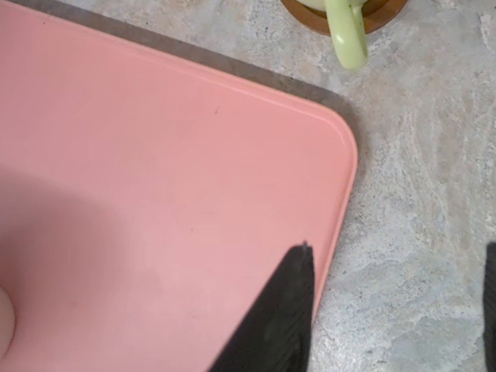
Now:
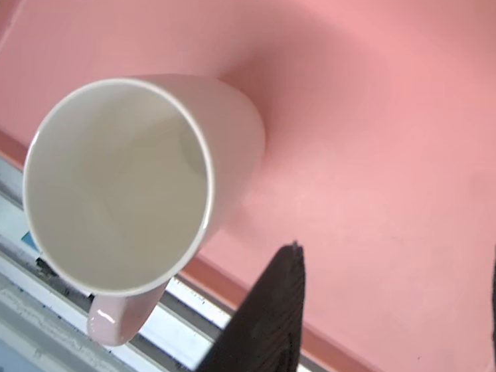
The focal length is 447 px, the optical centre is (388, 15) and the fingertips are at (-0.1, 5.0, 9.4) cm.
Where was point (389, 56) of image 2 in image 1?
[128, 212]
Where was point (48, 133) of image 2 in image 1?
out of view
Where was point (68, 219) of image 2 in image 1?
out of view
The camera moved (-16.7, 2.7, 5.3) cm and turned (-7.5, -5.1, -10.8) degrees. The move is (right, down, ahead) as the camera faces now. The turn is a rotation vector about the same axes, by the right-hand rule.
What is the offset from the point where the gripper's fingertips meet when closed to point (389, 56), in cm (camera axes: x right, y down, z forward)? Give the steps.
Match in image 1: (128, 212)
Lens distortion: small
Without the rotation = (128, 212) rotated by (7.5, 5.1, 10.8) degrees = (164, 95)
Disparity in x = 164 - 389 = -225 px
Pixels from centre = 164 - 388 = -224 px
Depth = (focal length * move right - pixels from centre * move ahead) / disparity = (447 * (-16.7) - (-224) * 5.3) / (-225) = (-7464.9 - (-1187.2)) / (-225) = -6277.7 / (-225) = 27.9 cm
Right of the camera: about 0.0 cm
Down from the camera: about 2.4 cm
Offset = (right, down, depth) - fingertips = (0.0, 2.4, 27.9) - (-0.1, 5.0, 9.4) = (0.1, -2.6, 18.5) cm
Between the fingers? no
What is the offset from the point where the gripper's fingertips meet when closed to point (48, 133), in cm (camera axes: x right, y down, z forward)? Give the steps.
Match in image 1: out of view, so can't triangulate
Depth: about 18.9 cm
Right of the camera: about -14.4 cm
Down from the camera: about 4.6 cm
Offset = (right, down, depth) - fingertips = (-14.4, 4.6, 18.9) - (-0.1, 5.0, 9.4) = (-14.3, -0.4, 9.5) cm
Between the fingers? no
